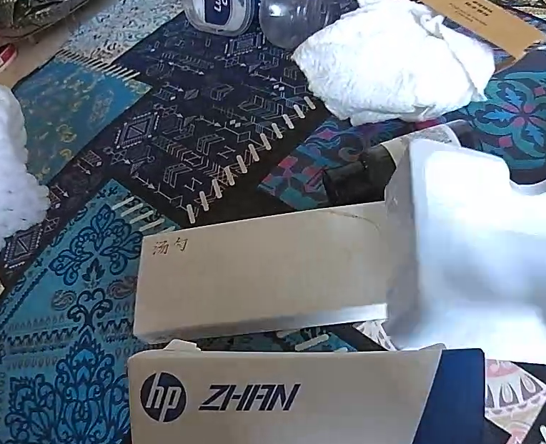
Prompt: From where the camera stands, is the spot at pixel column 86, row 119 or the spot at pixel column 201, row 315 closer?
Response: The spot at pixel column 201, row 315.

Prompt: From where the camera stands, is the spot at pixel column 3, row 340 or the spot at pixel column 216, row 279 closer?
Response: The spot at pixel column 216, row 279.

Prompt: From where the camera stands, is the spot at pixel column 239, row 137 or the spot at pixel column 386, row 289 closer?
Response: The spot at pixel column 386, row 289.

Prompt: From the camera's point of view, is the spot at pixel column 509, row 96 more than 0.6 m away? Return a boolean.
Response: False

